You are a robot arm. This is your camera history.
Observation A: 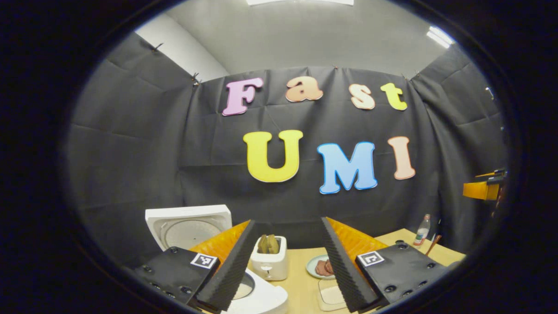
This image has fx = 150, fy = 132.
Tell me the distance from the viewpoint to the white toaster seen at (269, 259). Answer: Approx. 423 millimeters
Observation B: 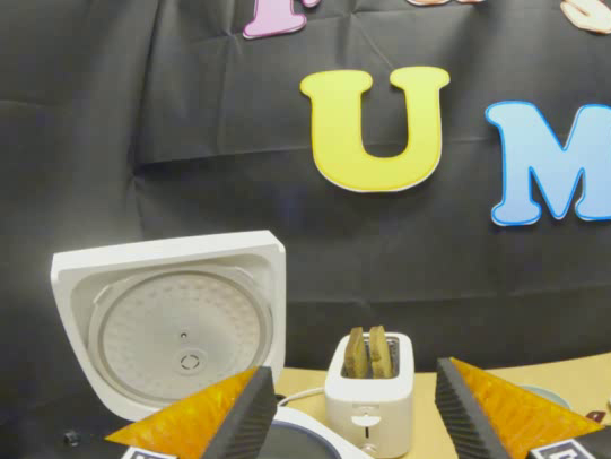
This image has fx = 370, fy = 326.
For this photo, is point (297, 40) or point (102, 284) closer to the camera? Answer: Point (102, 284)
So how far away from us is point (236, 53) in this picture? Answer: Approx. 881 millimeters
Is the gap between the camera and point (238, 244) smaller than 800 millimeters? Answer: Yes
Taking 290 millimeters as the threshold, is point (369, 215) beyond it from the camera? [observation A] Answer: Yes
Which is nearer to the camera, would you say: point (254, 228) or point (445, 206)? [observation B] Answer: Point (445, 206)
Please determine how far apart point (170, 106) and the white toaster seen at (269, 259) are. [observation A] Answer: Approx. 1193 millimeters
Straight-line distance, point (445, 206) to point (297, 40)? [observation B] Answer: Approx. 623 millimeters
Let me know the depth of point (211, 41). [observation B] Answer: Approx. 898 millimeters
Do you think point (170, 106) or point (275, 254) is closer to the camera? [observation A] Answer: Point (275, 254)
